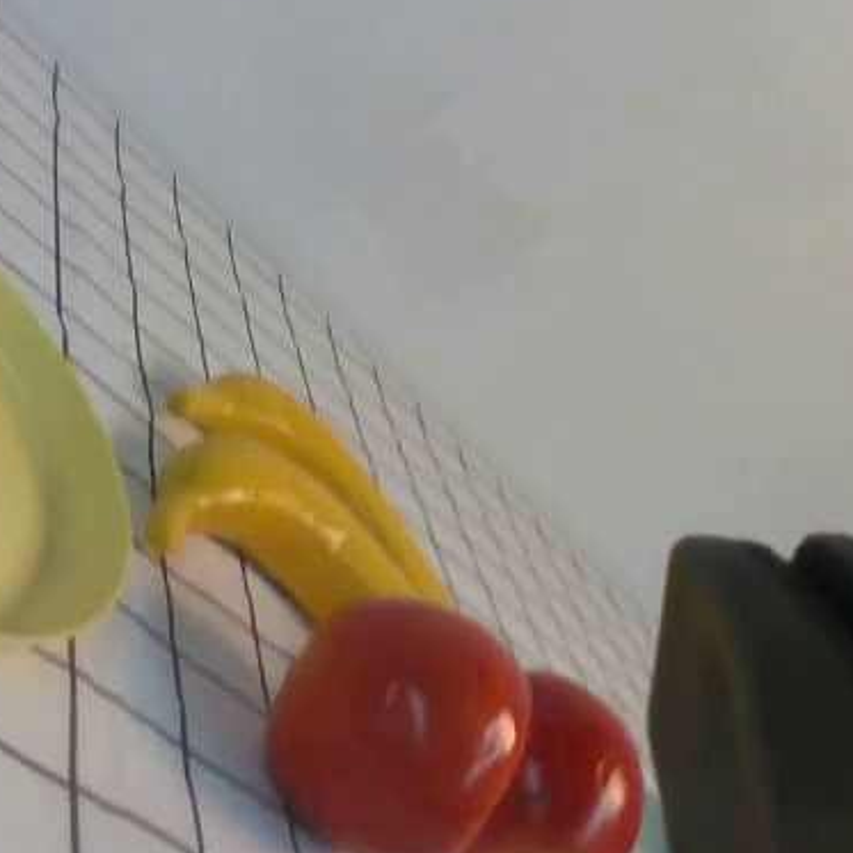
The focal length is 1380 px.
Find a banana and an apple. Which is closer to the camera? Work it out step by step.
Banana: pixel (225, 488), depth ≈ 47.5 cm
Apple: pixel (399, 723), depth ≈ 39.2 cm
Depths: 39.2 < 47.5
Closer: apple
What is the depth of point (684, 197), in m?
0.844
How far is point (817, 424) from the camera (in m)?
0.942
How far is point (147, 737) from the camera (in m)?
0.383
